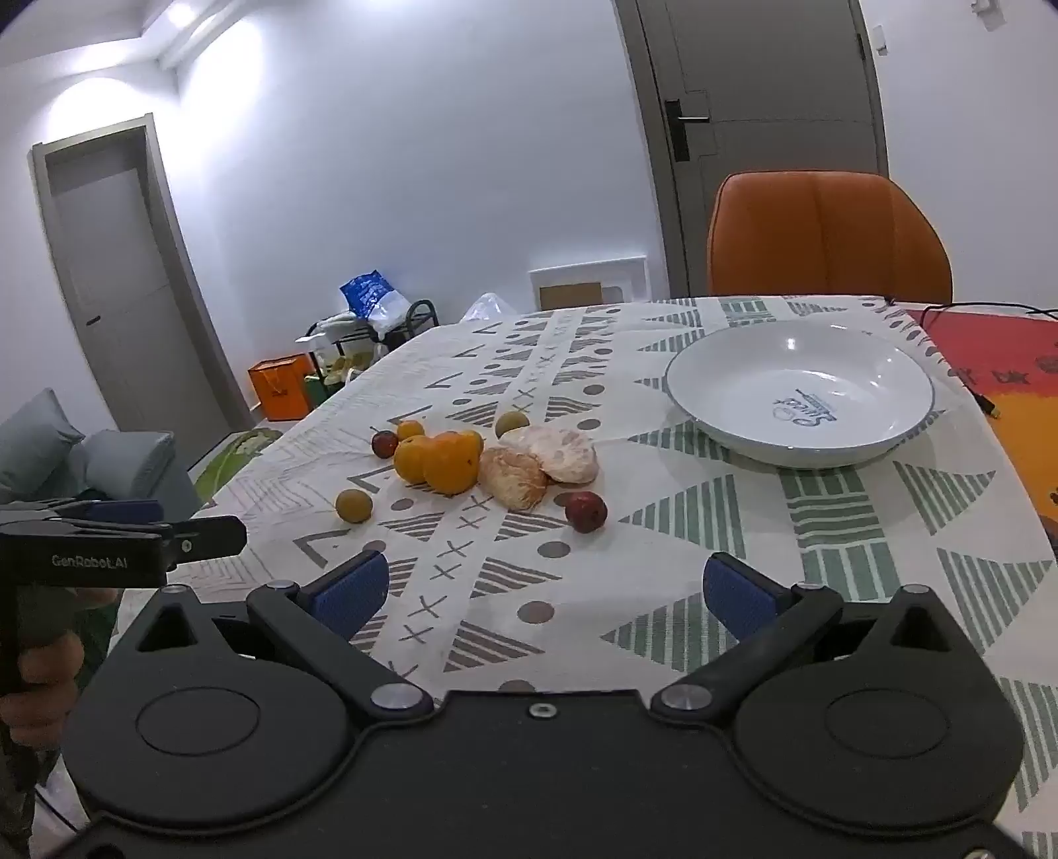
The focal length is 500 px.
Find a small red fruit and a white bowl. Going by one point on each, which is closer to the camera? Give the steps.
Small red fruit: at (586, 511), depth ~ 28.3 cm
White bowl: at (795, 395), depth ~ 35.9 cm
Compare the depths: 28.3 < 35.9
Closer to the camera: small red fruit
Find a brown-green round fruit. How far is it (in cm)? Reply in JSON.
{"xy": [354, 505], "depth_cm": 33.9}
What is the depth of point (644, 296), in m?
1.78
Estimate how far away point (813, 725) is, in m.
0.04
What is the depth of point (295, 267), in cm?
215.6
